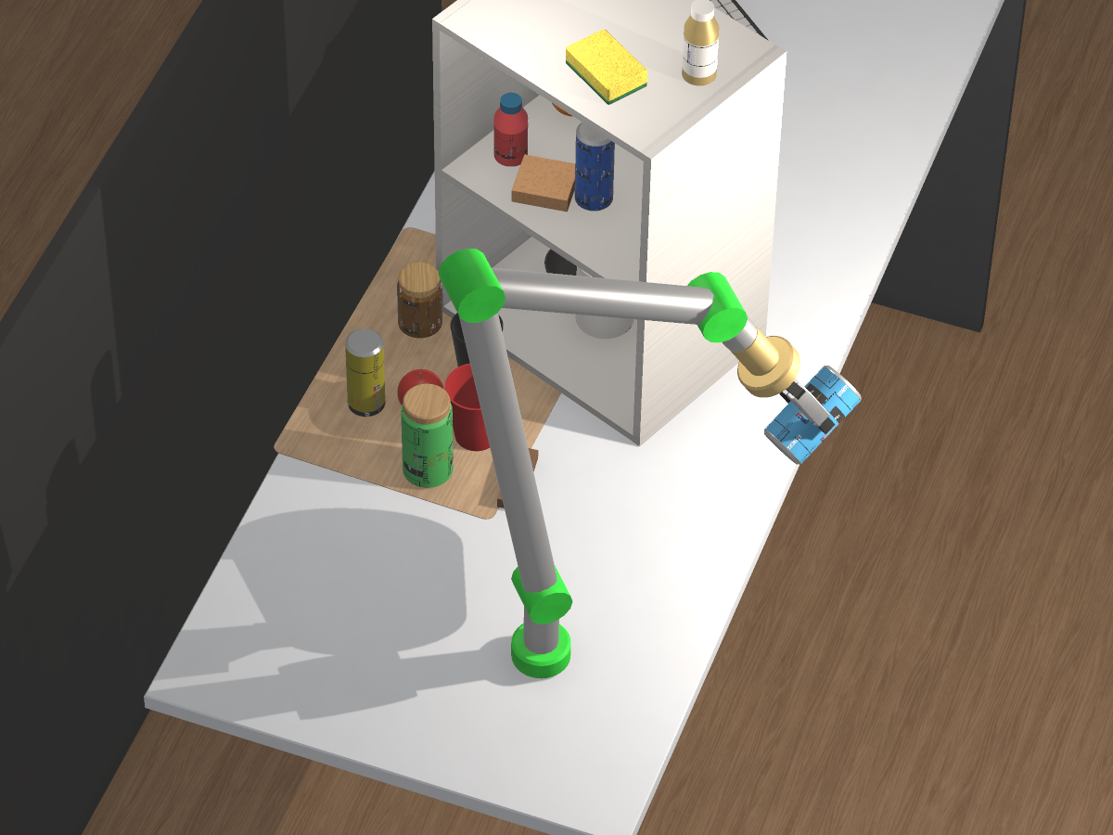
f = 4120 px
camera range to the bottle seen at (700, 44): 537 cm
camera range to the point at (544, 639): 546 cm
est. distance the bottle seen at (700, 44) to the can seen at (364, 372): 71 cm
